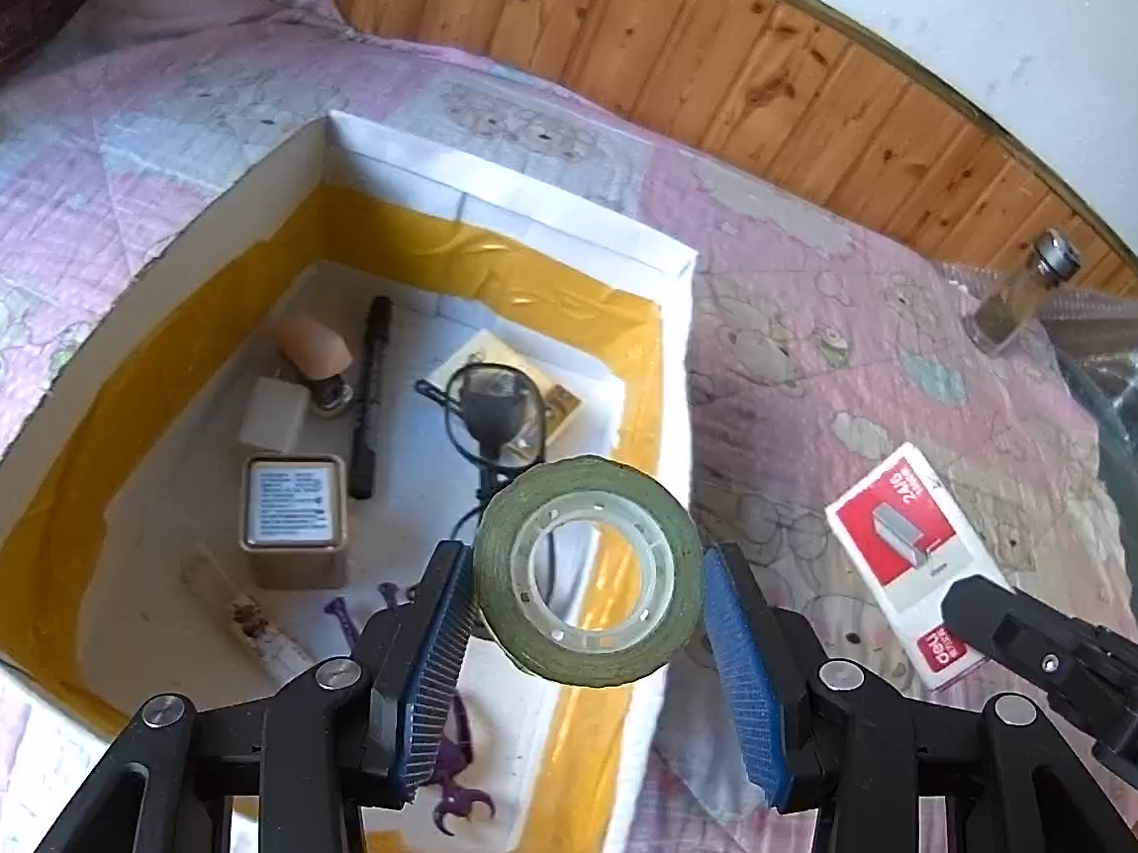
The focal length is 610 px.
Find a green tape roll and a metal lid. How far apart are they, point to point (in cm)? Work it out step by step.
Green tape roll: at (579, 491), depth ≈ 12.4 cm
Metal lid: at (1051, 249), depth ≈ 56.2 cm
Gap in the image plane ≈ 59.7 cm
Depth gap = 56.2 − 12.4 = 43.8 cm
Total distance = √(gap in the image plane² + depth gap²) = √(59.7² + 43.8²) = 74.0 cm
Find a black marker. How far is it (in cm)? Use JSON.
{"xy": [364, 436], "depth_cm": 30.6}
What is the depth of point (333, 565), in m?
0.242
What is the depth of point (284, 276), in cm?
32.8
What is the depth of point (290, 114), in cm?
46.7
